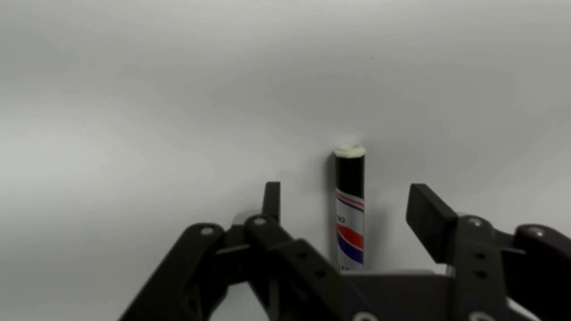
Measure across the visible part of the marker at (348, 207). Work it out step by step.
Actual size: about 1.5 cm
Edges: (336, 207), (364, 207)
Size in pixels = 364 - 336 = 28 px
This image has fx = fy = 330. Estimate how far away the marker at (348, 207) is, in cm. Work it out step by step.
Depth = focal length * actual size / size in pixels = 330 * 1.5 / 28 = 17.7 cm
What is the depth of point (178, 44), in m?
0.166
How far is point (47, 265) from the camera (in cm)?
21.0
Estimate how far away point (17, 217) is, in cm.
20.0
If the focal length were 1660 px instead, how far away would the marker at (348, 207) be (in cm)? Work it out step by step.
Depth = focal length * actual size / size in pixels = 1660 * 1.5 / 28 = 88.9 cm
